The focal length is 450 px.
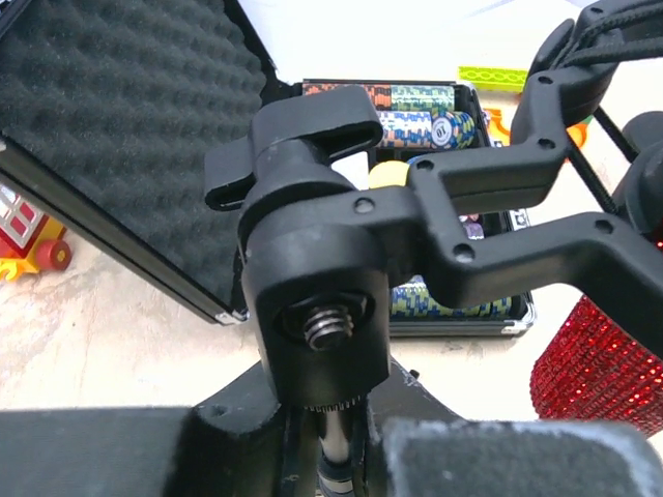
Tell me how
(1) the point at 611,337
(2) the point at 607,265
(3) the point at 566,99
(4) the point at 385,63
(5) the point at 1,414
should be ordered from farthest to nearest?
(4) the point at 385,63 > (1) the point at 611,337 > (3) the point at 566,99 > (2) the point at 607,265 > (5) the point at 1,414

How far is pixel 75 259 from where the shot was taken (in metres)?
0.40

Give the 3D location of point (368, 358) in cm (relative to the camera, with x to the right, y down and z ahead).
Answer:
(0.7, 2.0, 7.9)

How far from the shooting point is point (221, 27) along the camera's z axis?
1.361ft

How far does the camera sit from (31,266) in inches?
14.78

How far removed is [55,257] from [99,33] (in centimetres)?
20.4

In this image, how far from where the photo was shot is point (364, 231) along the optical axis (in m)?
0.08

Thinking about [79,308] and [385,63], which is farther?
[385,63]

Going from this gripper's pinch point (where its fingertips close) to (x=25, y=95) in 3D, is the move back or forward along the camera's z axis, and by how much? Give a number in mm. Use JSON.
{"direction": "forward", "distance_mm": 59}

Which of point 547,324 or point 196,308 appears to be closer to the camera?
point 196,308

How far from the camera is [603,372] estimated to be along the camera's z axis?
0.14m

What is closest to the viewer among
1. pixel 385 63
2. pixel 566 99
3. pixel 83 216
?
pixel 566 99

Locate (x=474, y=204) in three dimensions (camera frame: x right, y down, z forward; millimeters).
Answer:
(34, -10, 102)

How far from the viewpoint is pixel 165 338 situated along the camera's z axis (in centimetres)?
35.8

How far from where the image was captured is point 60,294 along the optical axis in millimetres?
383

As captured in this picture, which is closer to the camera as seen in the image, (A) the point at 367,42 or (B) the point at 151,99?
(B) the point at 151,99

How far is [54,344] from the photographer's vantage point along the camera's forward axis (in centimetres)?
35.8

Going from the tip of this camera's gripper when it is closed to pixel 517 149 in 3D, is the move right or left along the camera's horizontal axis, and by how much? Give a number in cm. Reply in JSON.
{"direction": "right", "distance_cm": 3.9}

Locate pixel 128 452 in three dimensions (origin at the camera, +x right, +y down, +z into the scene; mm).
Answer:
(-14, 15, 33)

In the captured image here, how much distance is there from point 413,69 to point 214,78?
0.28 m

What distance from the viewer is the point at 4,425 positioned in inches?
1.37

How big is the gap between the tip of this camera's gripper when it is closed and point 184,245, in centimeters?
17.8

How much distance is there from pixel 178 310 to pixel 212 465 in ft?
1.15

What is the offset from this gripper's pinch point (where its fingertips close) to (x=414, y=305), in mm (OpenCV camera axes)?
(60, 17, 179)

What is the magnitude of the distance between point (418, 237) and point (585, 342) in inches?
3.64

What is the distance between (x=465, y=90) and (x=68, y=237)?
41.9 centimetres
